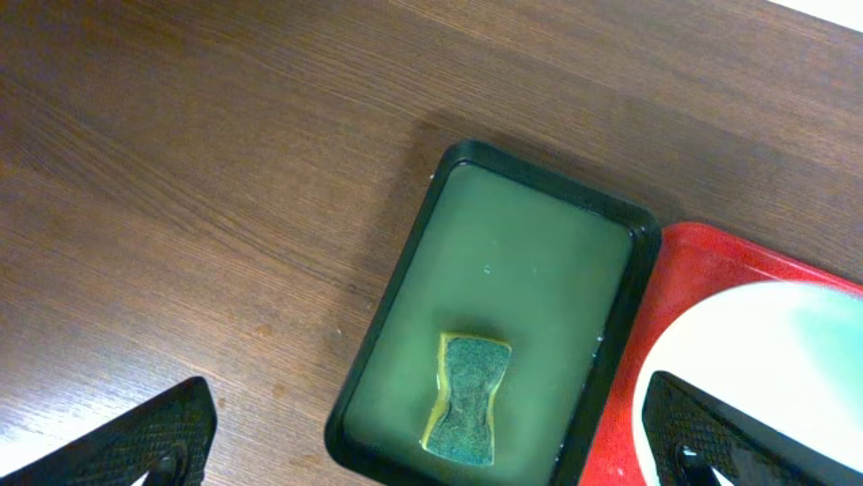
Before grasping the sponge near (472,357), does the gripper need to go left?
No.
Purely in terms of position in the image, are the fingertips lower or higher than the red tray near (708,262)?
Lower.
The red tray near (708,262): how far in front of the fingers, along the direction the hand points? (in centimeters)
26.7 cm.
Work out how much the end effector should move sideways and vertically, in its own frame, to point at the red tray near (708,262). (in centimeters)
24.4 cm to the right, 11.1 cm down.
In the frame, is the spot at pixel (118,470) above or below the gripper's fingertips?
Below.
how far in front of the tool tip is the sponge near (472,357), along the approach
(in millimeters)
197 mm.
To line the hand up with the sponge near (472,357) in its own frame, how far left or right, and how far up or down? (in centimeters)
3.2 cm to the right, 15.7 cm down.
